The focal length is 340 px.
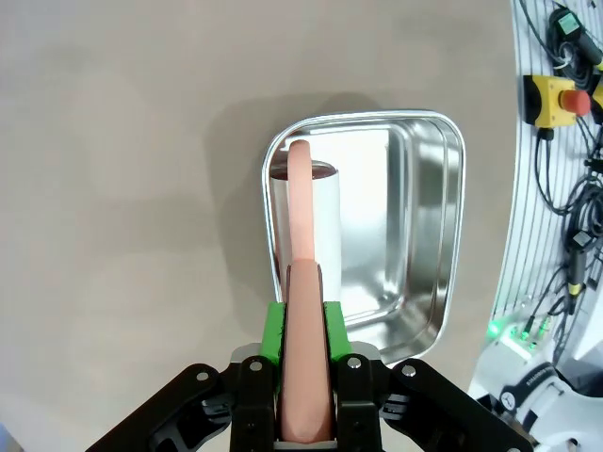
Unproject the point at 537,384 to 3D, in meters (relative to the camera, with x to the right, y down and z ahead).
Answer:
(0.423, 0.274, 0.463)

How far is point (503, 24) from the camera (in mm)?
225

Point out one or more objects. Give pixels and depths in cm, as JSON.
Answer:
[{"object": "red button", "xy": [578, 103], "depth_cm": 33.9}, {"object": "white cylindrical roller", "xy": [325, 231], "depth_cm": 18.9}, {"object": "plain matte beige-brown desk", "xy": [122, 189], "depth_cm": 20.4}, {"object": "small rectangular polished steel pan", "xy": [429, 236], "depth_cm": 24.4}]

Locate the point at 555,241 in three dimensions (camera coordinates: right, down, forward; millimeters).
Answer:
(512, 21, 554)

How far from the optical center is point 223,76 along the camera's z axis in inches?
7.73

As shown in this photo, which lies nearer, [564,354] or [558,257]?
[558,257]

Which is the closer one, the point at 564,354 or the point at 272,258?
the point at 272,258

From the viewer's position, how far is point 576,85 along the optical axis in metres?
0.426

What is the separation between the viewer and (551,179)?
1.620 feet

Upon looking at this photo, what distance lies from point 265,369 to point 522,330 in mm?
663

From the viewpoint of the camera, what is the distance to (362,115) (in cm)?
17.1

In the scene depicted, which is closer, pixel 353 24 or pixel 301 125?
pixel 301 125

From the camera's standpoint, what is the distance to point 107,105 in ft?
0.599

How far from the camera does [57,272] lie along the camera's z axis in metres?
0.208

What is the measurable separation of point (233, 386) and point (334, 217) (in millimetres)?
117

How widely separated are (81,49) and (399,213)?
25.8 centimetres

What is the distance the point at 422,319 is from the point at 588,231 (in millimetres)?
611

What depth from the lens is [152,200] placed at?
0.694ft
